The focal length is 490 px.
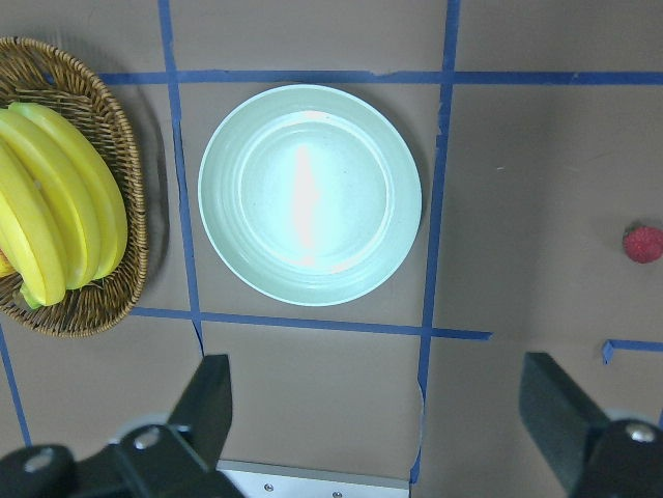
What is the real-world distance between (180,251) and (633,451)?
0.445 m

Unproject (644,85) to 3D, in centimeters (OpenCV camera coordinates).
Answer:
(24.0, -12.7, 37.8)

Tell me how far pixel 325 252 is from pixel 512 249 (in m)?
0.169

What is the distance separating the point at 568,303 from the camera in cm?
44.7

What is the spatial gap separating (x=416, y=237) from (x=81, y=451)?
0.492 metres

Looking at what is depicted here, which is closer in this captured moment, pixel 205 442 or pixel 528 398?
pixel 205 442

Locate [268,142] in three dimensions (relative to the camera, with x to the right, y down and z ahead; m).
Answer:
(-0.061, -0.092, 0.423)

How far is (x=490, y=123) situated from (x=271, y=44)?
0.637 feet

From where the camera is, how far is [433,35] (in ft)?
1.268

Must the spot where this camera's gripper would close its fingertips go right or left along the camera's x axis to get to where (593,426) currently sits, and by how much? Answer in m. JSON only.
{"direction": "right", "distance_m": 0.045}

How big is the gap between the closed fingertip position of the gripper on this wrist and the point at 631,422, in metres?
0.075

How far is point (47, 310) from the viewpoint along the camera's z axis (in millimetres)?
493

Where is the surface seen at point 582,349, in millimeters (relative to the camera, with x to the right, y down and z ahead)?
(232, 96, 460)

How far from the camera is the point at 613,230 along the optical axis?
41.9cm

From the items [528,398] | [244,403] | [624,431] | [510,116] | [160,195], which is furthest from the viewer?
[244,403]

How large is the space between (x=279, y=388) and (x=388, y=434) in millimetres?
128

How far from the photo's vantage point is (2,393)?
579 mm

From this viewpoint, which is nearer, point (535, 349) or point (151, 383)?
point (535, 349)

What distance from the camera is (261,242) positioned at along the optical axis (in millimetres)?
455

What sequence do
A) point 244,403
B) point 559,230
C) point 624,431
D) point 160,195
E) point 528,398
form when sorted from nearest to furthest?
1. point 624,431
2. point 528,398
3. point 559,230
4. point 160,195
5. point 244,403

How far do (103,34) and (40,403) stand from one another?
42.9 cm

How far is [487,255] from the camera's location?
1.448ft

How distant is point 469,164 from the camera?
0.416m

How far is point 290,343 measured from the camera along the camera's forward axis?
50.1cm

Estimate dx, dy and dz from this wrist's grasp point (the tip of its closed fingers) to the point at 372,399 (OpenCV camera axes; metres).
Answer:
(0.023, 0.122, 0.352)

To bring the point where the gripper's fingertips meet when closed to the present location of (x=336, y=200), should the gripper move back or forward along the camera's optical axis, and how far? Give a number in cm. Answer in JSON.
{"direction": "forward", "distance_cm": 27.6}

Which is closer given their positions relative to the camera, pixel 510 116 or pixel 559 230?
pixel 510 116
